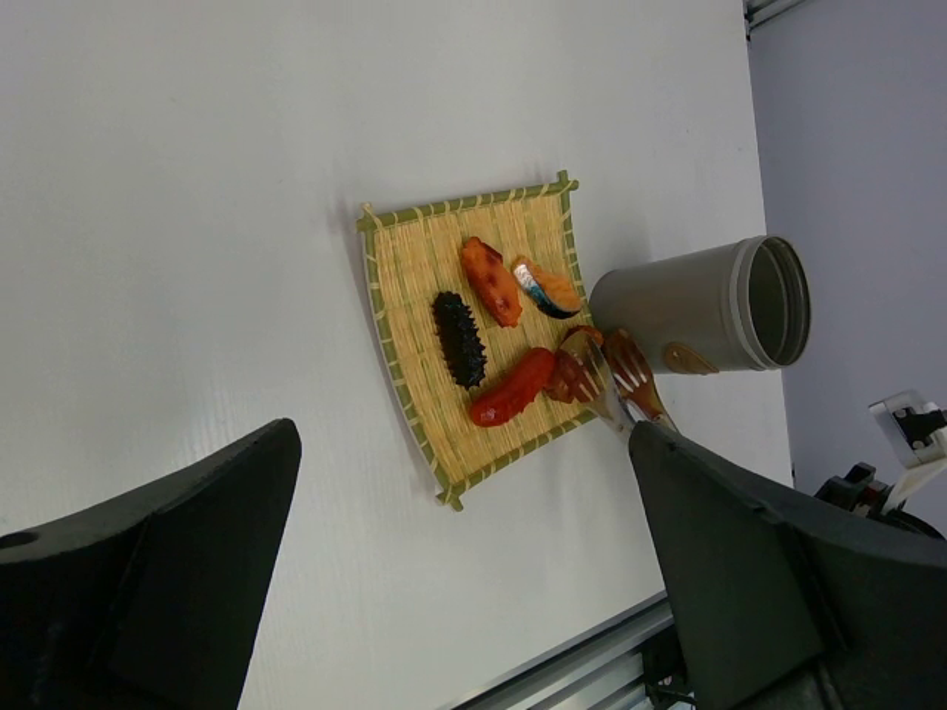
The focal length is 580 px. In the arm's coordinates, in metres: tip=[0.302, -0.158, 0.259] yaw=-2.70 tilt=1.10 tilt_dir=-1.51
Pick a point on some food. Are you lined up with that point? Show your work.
Food: pixel (494, 284)
Going straight down, the gripper lands at: (228, 427)
Error right in the image ≈ 0.182 m
Error up in the image ≈ 0.112 m
Image right, in the arm's axes = (cos(yaw), sin(yaw)) = (cos(-2.70), sin(-2.70)) = (-0.904, -0.427)
Image up, in the arm's axes = (-sin(yaw), cos(yaw)) = (0.427, -0.904)
Move = error right · image right + error up · image up = 0.182 · (-0.904, -0.427) + 0.112 · (0.427, -0.904) = (-0.117, -0.179) m
Goal = tip + move = (0.302, -0.158) + (-0.117, -0.179) = (0.185, -0.337) m
Length of the move = √((-0.117)² + (-0.179)²) = 0.214 m
Lined up (within 0.02 m)? 0.214 ≥ 0.02, so no
